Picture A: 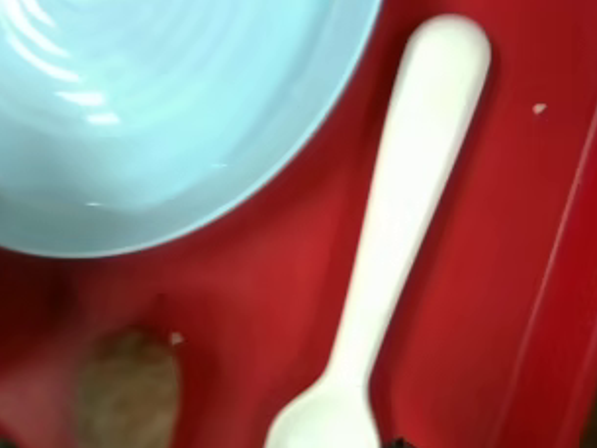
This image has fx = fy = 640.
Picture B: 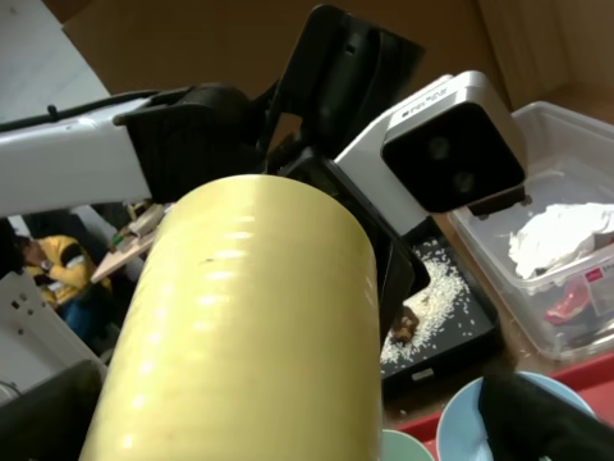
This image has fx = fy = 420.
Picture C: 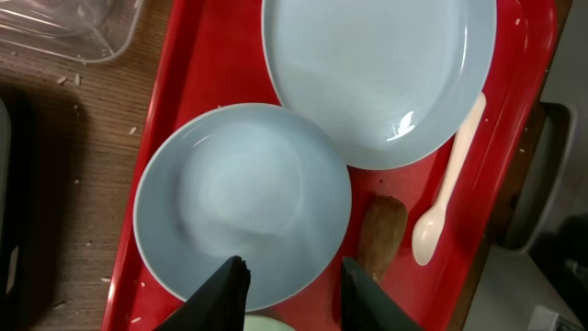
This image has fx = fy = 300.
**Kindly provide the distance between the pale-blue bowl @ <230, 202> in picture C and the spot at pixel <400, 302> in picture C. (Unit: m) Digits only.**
0.194

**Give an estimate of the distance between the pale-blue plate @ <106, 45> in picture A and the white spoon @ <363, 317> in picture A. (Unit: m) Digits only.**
0.116

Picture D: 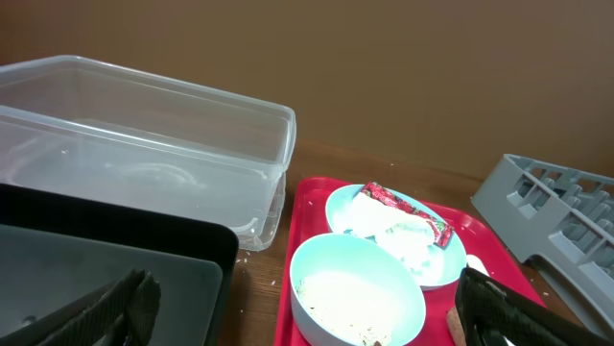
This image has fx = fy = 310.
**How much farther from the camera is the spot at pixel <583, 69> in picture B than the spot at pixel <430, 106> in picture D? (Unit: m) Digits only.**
0.136

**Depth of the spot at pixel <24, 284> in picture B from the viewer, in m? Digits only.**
0.348

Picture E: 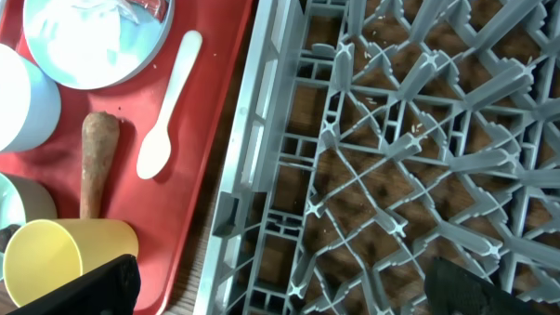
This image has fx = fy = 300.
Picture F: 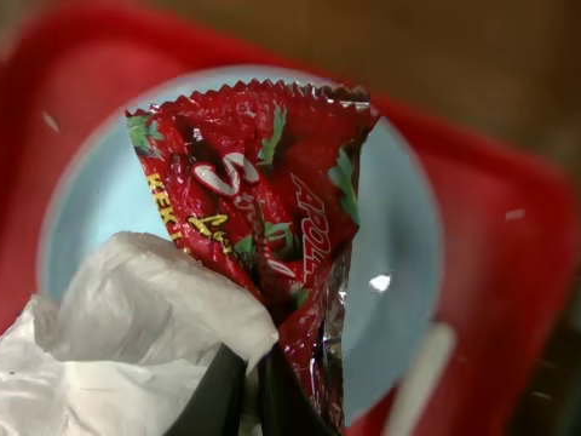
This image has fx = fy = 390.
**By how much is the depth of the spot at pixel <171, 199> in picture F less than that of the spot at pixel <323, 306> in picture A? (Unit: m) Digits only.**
0.109

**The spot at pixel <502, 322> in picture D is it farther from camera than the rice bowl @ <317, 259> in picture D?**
nope

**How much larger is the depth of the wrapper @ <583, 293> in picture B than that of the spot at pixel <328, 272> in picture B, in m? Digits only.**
0.283

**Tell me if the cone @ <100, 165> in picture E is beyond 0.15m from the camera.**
yep

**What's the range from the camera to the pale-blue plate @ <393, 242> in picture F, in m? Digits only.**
0.202

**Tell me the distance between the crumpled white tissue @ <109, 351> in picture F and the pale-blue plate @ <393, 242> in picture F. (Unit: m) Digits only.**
0.152

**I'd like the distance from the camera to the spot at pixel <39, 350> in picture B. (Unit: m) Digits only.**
0.345

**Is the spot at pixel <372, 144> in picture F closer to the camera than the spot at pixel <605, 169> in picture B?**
yep

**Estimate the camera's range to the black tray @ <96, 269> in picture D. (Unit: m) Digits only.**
0.266

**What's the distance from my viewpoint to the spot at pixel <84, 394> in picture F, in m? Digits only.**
0.082

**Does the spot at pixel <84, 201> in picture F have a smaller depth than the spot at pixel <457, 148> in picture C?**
yep

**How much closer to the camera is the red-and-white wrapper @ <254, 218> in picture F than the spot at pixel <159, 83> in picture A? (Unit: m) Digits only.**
0.107

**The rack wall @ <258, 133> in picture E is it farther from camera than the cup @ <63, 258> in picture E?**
nope

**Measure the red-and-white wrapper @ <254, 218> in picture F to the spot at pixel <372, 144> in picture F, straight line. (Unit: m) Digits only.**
0.110

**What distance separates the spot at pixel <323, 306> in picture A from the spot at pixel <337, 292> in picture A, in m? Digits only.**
0.006

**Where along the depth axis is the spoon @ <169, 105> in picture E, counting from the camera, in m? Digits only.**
0.309

